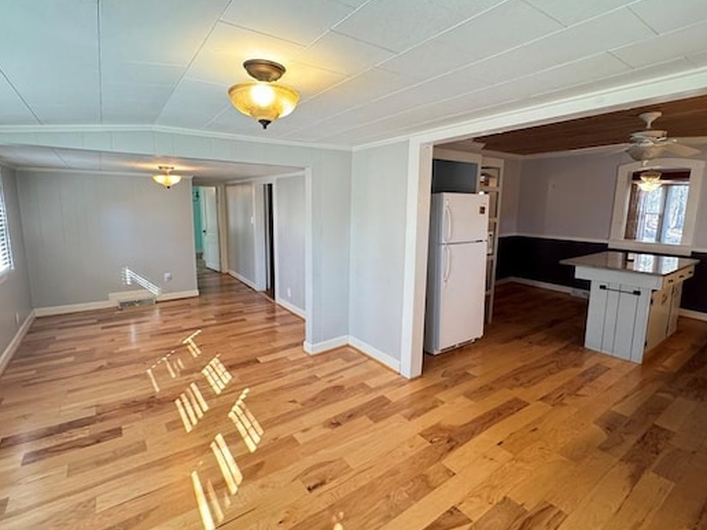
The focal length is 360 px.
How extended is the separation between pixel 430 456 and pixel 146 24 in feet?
8.78

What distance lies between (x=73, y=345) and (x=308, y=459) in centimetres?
342

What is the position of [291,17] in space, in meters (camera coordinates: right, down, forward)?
(-0.20, -0.82, 1.16)

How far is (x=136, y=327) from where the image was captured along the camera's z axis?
4.74 meters

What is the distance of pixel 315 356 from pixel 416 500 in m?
2.07

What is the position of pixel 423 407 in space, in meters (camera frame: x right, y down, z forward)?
(0.58, 1.17, 2.94)

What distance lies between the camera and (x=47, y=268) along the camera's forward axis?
5036 mm

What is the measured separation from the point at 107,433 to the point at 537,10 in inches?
135

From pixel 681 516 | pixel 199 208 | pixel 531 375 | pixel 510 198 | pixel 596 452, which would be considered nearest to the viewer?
pixel 681 516

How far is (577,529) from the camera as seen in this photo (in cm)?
185

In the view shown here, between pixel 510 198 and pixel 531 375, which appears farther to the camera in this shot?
pixel 510 198

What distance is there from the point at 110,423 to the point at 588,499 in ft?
10.6

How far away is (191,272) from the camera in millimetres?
6178

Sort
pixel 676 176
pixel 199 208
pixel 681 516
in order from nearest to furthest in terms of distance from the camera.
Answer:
1. pixel 681 516
2. pixel 676 176
3. pixel 199 208

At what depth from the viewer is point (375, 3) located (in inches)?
42.5

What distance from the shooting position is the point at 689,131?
13.6 ft

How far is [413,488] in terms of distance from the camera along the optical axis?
211 cm

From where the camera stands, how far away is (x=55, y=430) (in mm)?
2614

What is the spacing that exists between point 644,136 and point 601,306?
187 cm

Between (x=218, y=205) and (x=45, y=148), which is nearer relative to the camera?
(x=45, y=148)

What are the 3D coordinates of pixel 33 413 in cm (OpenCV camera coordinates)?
(-248, 115, 280)

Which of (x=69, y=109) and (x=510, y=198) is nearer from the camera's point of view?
(x=69, y=109)

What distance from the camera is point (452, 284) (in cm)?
383
